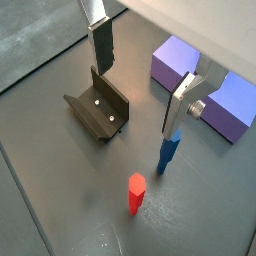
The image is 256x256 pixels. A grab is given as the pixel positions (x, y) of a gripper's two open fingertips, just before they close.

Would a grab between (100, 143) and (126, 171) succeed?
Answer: No

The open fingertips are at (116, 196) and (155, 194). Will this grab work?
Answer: Yes

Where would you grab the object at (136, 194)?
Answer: [[120, 190], [151, 199]]

